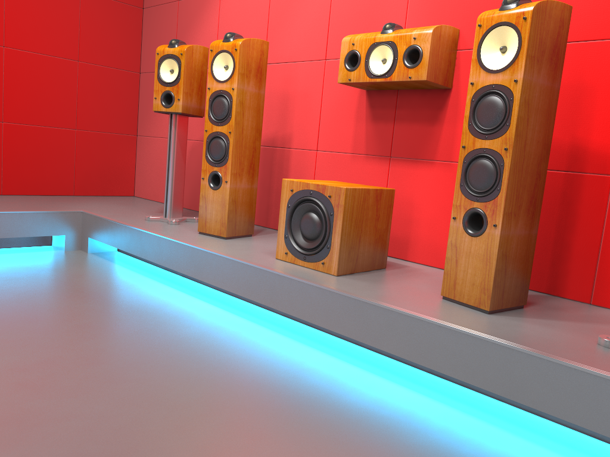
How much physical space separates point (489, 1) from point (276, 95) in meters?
1.35

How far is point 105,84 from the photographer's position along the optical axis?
407 centimetres

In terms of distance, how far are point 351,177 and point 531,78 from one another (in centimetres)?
125

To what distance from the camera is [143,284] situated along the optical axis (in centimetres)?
267

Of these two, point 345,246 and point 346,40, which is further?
point 346,40

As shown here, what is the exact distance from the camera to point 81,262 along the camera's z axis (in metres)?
3.00

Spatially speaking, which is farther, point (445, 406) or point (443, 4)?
point (443, 4)

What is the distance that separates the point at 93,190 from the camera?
4.14 metres

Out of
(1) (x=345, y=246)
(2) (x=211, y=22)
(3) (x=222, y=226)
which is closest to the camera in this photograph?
(1) (x=345, y=246)

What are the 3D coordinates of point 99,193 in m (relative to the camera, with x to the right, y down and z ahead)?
(-1.63, -0.28, 4.18)

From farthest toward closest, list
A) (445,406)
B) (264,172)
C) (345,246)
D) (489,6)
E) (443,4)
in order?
(264,172)
(443,4)
(489,6)
(345,246)
(445,406)

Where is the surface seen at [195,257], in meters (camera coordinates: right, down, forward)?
(-0.52, 0.14, 2.48)

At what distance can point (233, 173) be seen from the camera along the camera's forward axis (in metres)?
2.71

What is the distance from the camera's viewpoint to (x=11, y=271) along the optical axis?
268 cm

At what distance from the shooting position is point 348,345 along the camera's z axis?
2.07 meters

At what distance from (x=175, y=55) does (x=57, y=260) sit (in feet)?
4.39

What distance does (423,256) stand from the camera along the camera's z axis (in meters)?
2.54

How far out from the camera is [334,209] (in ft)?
6.94

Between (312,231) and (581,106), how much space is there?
116 cm

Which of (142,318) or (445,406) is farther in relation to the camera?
(142,318)

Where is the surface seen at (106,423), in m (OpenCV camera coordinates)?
(-0.50, 0.50, 1.34)

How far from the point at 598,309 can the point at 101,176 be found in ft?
11.7

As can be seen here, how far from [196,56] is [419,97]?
4.39 ft
